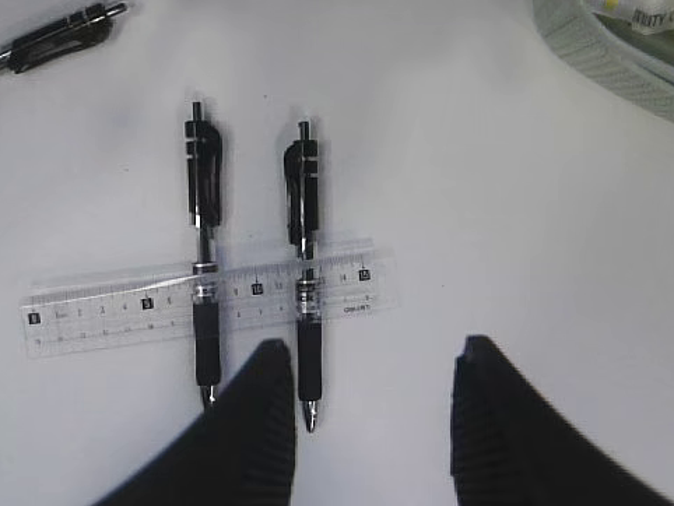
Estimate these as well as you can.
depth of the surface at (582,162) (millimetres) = 328
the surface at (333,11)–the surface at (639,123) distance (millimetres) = 158
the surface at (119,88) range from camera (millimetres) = 325
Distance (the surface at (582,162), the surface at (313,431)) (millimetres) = 185
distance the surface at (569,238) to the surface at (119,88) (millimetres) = 227
